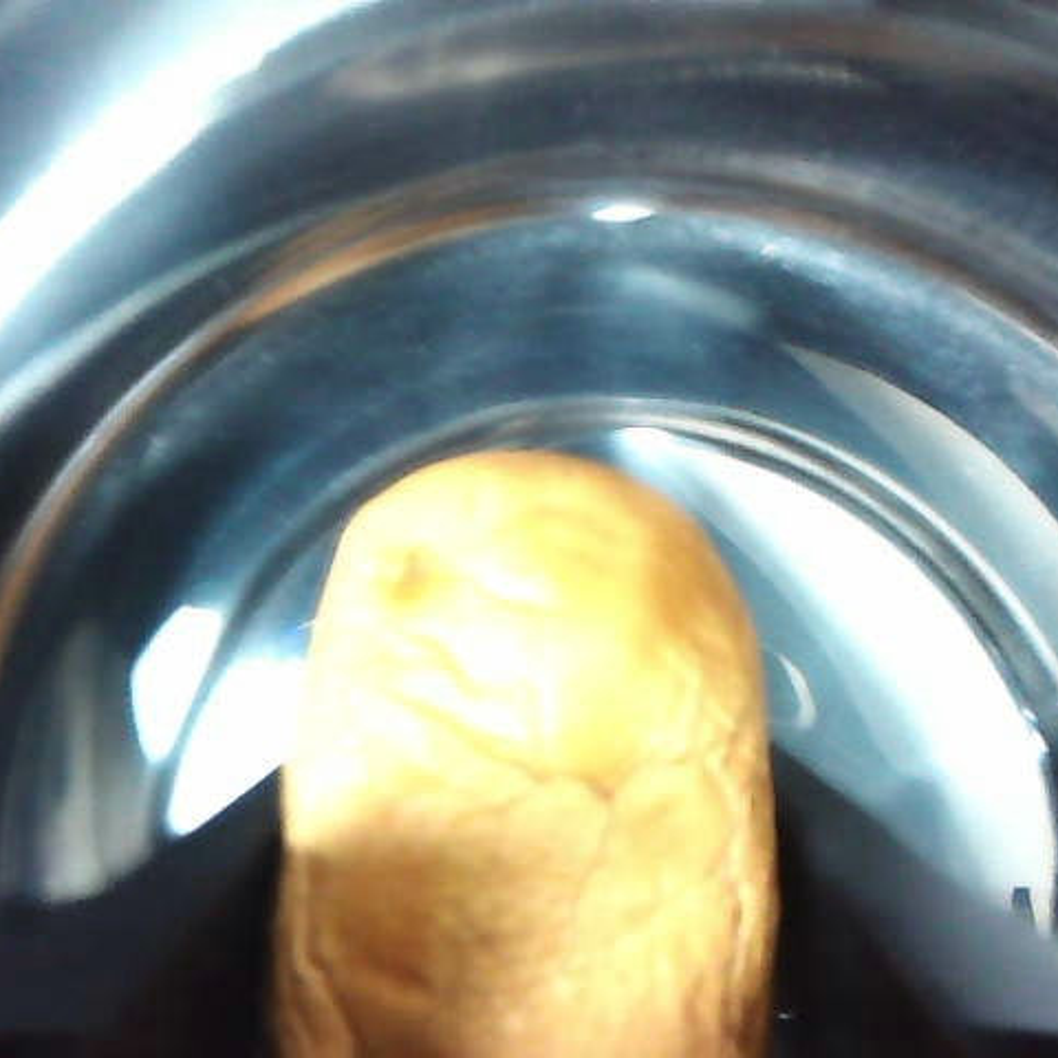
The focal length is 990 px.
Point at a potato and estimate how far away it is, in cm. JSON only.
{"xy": [532, 794], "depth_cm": 8.4}
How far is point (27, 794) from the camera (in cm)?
13.3
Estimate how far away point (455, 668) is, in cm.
8.9
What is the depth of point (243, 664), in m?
0.150
